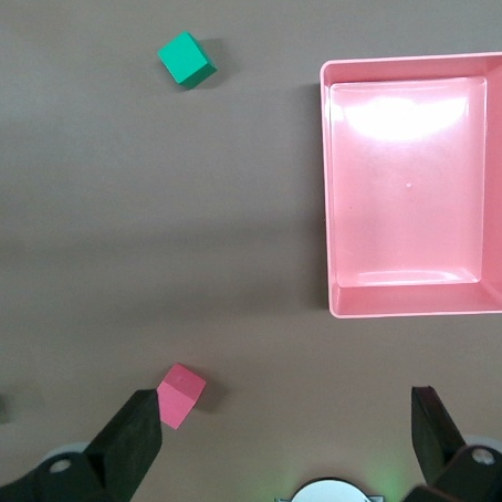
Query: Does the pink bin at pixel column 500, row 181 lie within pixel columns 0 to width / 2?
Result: no
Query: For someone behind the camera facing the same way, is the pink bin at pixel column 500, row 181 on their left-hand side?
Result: no
